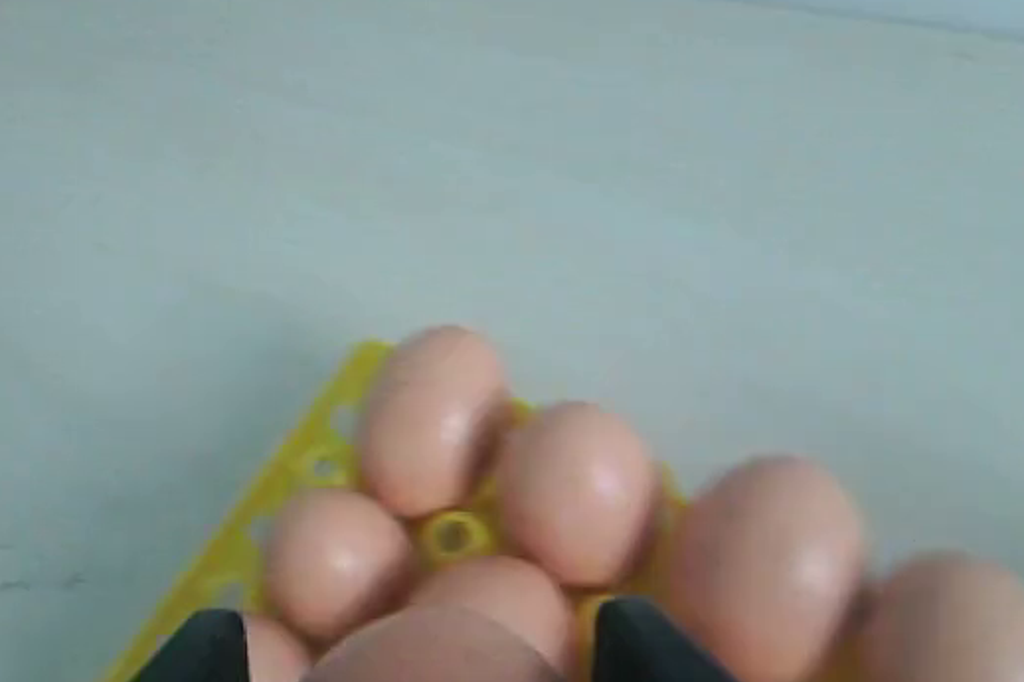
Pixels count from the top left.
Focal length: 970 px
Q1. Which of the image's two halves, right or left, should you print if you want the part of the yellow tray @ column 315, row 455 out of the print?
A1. Right.

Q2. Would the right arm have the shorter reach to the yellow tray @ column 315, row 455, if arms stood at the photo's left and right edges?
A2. No.

